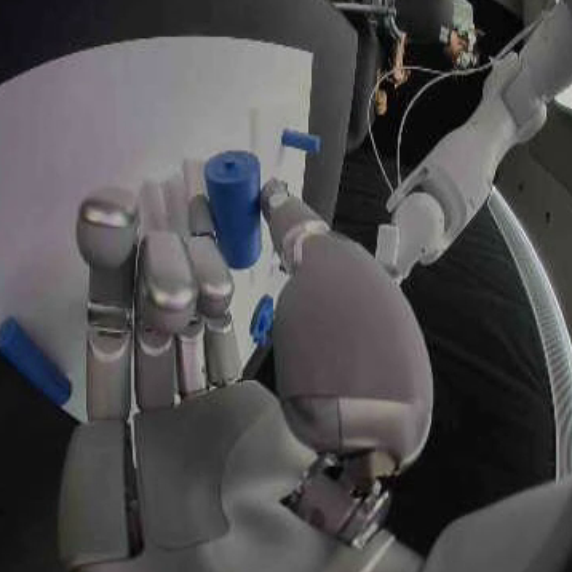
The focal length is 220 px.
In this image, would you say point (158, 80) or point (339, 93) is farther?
point (339, 93)

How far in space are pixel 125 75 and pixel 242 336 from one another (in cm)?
29.9

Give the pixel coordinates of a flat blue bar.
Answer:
[32, 360]

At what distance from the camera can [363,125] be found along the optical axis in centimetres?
123.9

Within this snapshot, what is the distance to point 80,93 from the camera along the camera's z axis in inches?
1.95

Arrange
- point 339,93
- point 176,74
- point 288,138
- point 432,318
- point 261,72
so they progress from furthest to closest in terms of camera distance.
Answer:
1. point 432,318
2. point 339,93
3. point 288,138
4. point 261,72
5. point 176,74

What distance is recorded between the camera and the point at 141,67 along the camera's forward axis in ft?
0.232

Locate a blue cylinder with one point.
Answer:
(235,205)

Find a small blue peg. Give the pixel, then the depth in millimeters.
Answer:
(299, 139), 213 millimeters

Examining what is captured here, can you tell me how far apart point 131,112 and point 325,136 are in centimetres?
39.8

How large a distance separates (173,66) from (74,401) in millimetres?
189

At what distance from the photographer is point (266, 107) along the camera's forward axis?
0.594 ft

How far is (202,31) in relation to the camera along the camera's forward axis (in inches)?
3.66

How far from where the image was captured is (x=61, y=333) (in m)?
0.076

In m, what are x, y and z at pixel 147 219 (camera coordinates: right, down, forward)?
(-0.085, -0.032, 0.111)

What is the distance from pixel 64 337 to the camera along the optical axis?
7.8cm

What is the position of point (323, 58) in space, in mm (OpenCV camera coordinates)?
(79, -298, 279)

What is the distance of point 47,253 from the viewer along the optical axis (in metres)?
0.059

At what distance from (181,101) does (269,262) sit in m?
0.228

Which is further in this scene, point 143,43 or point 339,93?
point 339,93
